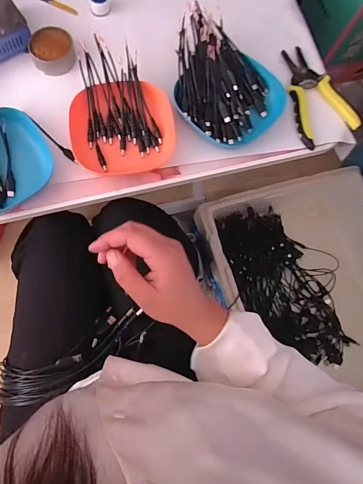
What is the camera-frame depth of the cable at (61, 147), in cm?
47.5
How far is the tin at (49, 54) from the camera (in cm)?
49.9
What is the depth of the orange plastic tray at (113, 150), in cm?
47.1
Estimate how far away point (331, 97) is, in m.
0.488
